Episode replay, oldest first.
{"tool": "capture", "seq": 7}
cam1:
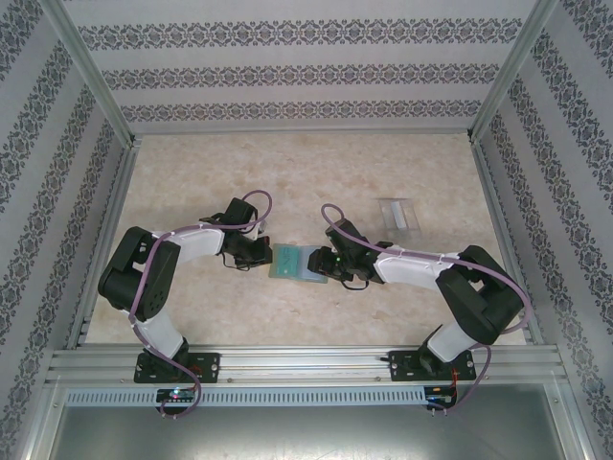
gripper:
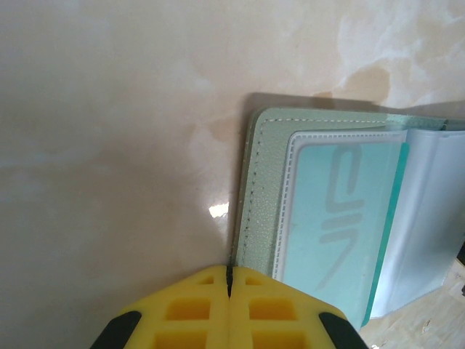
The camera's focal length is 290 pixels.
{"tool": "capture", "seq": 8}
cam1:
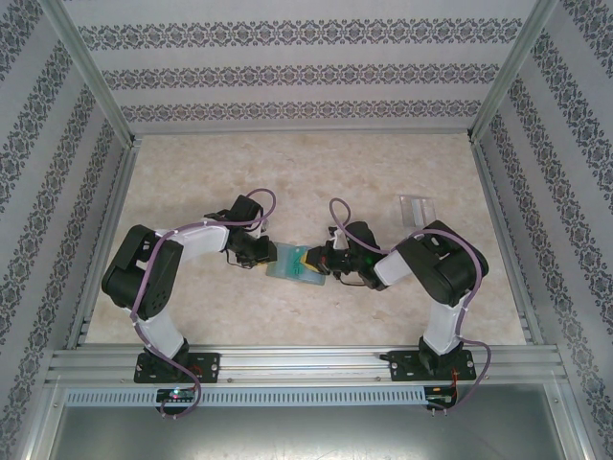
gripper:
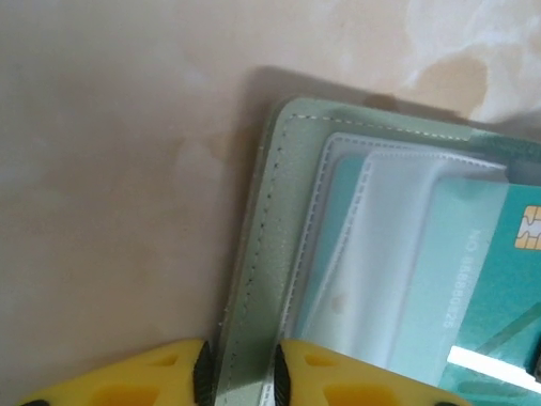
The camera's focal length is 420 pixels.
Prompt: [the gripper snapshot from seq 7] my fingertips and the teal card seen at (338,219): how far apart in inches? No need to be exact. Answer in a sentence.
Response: The gap is 2 inches.

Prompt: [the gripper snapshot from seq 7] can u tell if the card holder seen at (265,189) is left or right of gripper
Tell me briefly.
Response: right

